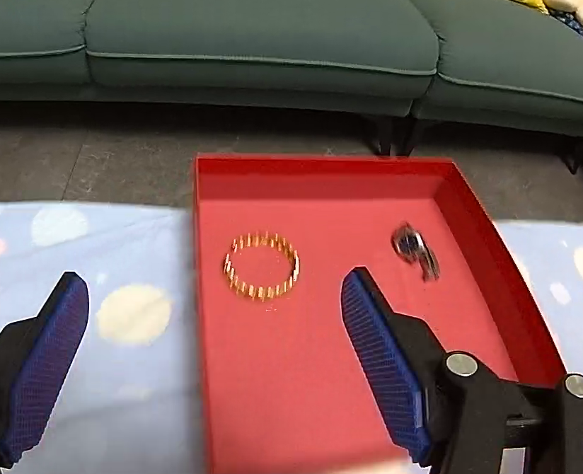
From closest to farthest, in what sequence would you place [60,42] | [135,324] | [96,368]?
[96,368], [135,324], [60,42]

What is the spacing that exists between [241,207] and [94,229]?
124 mm

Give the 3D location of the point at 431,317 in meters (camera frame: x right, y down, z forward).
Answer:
(0.112, 0.065, 0.333)

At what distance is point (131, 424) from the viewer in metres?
0.24

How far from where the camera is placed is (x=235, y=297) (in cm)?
31.3

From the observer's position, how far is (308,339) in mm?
304

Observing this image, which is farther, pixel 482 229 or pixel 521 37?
pixel 521 37

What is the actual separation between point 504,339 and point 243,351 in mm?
209

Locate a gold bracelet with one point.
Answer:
[260,275]

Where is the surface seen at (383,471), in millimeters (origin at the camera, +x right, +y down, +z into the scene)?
(62, 149, 246)

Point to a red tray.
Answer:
(521,300)

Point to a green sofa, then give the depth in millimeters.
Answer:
(214, 30), 714 millimeters

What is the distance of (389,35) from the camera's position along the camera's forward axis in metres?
0.79

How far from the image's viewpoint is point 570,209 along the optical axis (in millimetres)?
1116

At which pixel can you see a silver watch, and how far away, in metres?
(415, 250), 0.362 metres

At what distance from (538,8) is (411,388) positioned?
1388 mm

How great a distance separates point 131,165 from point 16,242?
0.69 meters

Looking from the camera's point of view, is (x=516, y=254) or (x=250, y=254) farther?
(x=516, y=254)

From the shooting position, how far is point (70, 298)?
99 mm

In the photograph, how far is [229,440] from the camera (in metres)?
0.25

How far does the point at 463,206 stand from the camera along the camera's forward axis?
0.38 metres
